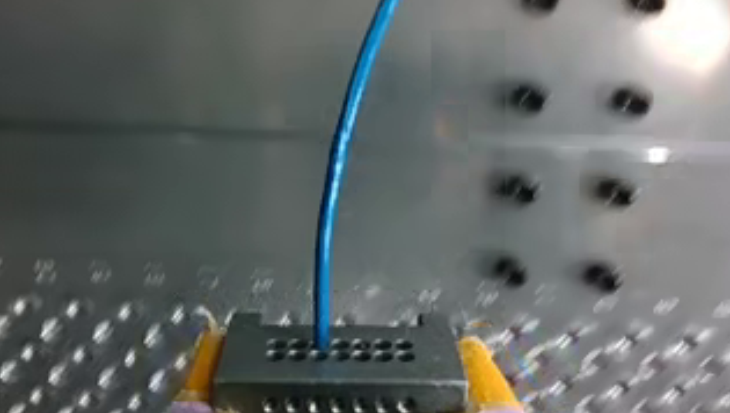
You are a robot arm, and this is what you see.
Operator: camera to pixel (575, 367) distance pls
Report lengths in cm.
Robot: 25.2 cm
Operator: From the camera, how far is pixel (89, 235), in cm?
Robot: 24.5 cm
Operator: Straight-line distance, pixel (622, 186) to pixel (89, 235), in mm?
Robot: 182 mm
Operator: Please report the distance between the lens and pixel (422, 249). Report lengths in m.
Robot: 0.240 m
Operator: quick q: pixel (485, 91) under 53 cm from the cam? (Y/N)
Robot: Y
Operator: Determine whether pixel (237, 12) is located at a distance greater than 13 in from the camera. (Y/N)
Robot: N
